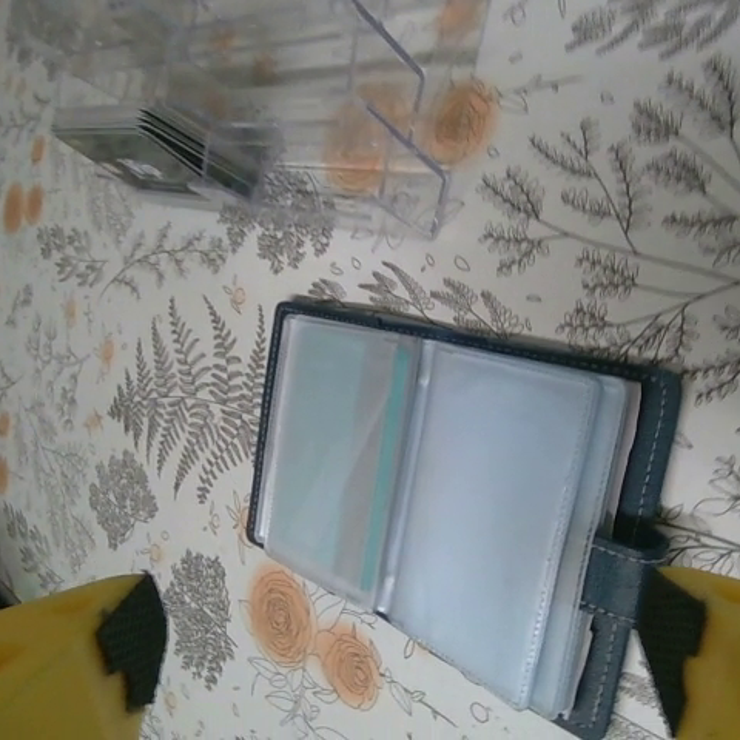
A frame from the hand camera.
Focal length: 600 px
The card holder at 500,494 lies to the gripper's right.
The approach depth from the fingertips to the card holder at 500,494 is about 75 millimeters.
